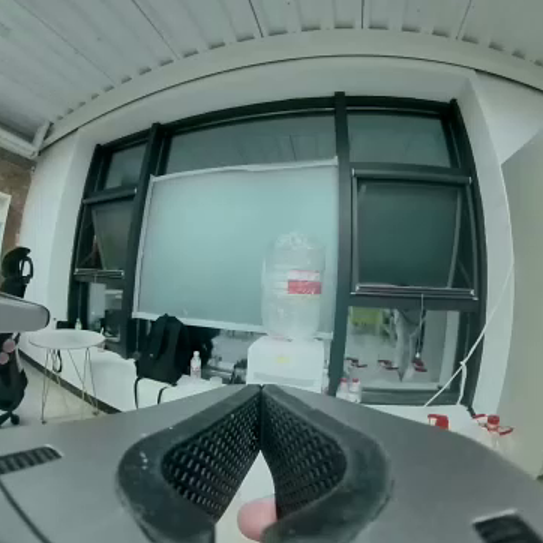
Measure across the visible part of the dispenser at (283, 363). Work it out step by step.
Real size: about 29.8 cm
Opposite edges: (248, 361), (325, 366)
Size in pixels = sqrt((325 - 248)^2 + (366 - 361)^2) = 77 px
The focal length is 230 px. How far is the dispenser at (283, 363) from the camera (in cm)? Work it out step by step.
Depth = focal length * real size / size in pixels = 230 * 29.8 / 77 = 89.0 cm
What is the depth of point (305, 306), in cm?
88.5
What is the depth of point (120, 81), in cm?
157.0
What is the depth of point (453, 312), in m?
1.301
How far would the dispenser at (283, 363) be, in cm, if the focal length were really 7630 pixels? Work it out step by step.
Depth = focal length * real size / size in pixels = 7630 * 29.8 / 77 = 2952.9 cm
